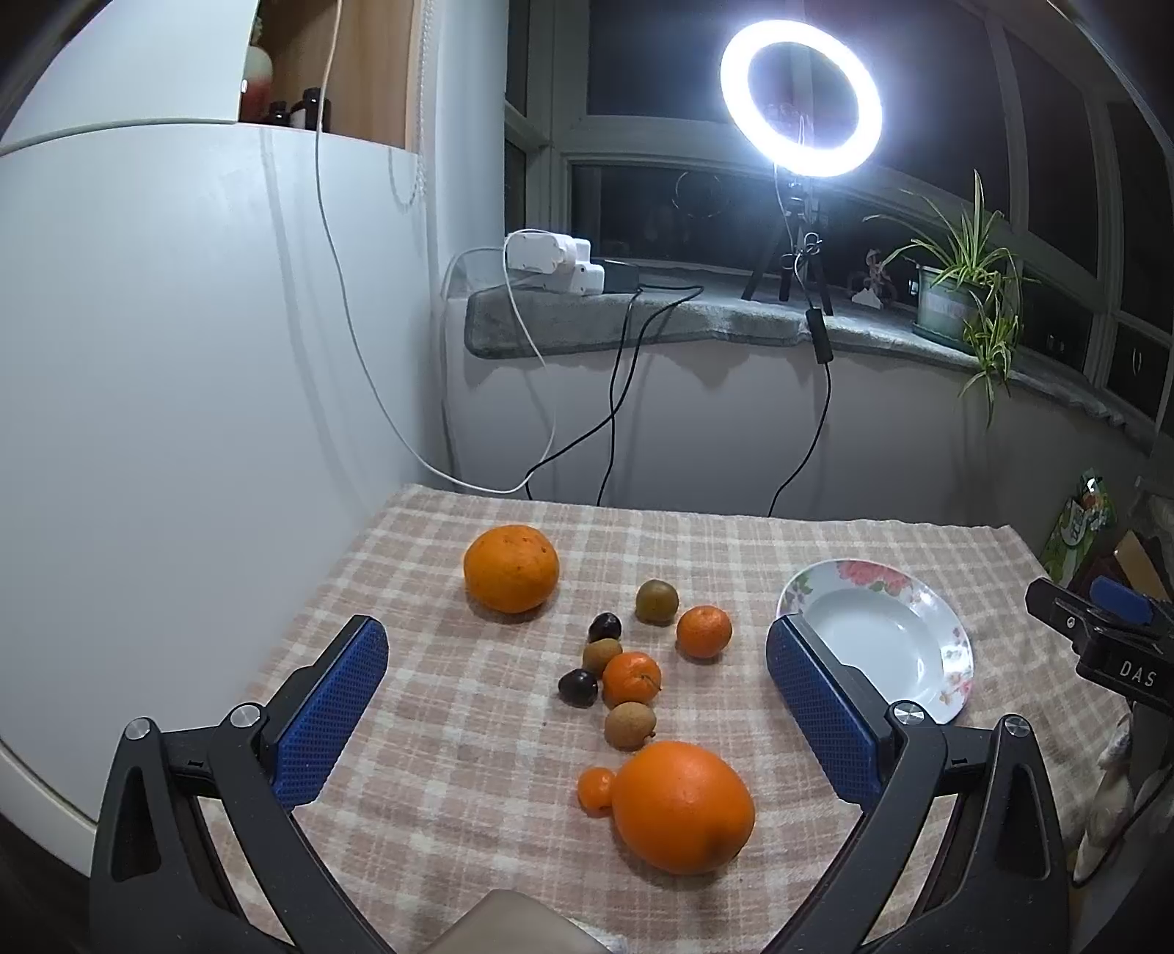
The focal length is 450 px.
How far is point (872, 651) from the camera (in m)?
0.28
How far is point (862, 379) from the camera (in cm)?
50.3
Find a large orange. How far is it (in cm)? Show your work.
Pixel: (511, 564)
Edge pixels: (464, 578), (557, 560)
Size in the image = sqrt((557 - 464)^2 + (578 - 560)^2) = 95 px
Physical size ≈ 7.2 cm
Distance = focal length * physical size / size in the image = 450 * 7.2 / 95 = 34.1 cm
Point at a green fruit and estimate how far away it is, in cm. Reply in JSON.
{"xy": [658, 601], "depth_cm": 32.5}
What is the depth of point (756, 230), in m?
1.05
